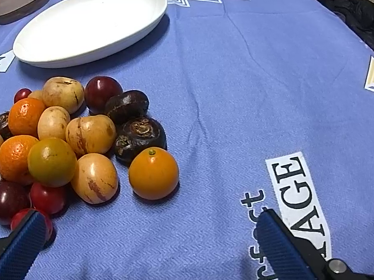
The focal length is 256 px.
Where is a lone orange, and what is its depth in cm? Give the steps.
Position in the image: (153, 173)
Endpoints: (143, 150), (164, 198)
Span in the image = √((164 − 143)² + (198 − 150)²) = 52 px
Actual span ≈ 3.9 cm
Depth = focal length × actual span ÷ span in the image = 256 × 3.9 ÷ 52 = 19.2 cm
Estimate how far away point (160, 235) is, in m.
0.176
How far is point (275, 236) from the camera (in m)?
0.089
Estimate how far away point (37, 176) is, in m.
0.174
